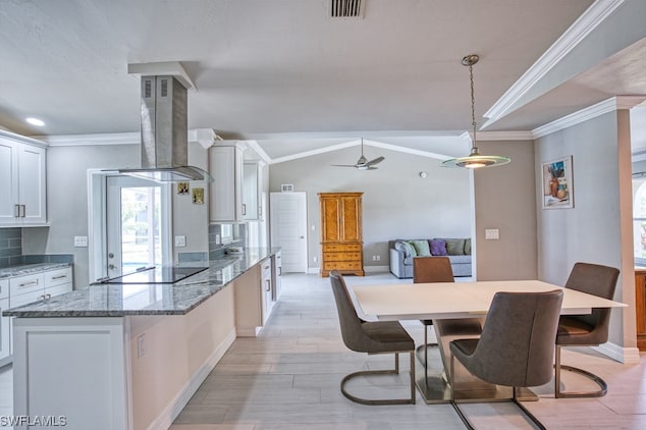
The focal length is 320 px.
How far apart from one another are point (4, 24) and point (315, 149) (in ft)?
20.9

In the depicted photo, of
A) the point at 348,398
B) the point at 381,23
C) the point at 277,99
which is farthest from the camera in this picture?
the point at 277,99

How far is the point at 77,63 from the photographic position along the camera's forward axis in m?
2.14

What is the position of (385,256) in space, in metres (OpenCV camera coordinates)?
(1.56, 1.02, 7.94)

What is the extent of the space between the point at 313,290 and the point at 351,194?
244 cm

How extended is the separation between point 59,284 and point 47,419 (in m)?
2.48

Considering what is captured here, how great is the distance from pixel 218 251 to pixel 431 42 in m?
3.16

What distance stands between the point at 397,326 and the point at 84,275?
11.8 ft

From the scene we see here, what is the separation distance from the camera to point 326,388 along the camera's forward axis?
251 cm

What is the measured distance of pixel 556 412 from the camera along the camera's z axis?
217 cm

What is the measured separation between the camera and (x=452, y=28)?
1846 mm

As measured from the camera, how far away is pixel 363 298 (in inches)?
95.8

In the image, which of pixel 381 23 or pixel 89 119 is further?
pixel 89 119

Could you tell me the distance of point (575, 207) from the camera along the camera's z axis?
11.1ft

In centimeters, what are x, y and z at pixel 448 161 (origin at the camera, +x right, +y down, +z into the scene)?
(89, -38, 228)

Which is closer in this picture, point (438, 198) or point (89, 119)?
point (89, 119)

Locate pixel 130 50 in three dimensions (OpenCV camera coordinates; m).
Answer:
(-1.22, -1.04, 2.02)

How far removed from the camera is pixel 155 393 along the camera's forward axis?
1.93 meters

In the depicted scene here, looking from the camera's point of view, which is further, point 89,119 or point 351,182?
point 351,182

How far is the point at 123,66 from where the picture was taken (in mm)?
2213

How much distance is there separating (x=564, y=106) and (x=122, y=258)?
5026mm

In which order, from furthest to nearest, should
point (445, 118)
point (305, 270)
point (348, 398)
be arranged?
point (305, 270), point (445, 118), point (348, 398)

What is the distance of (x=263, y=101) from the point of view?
2.91 m
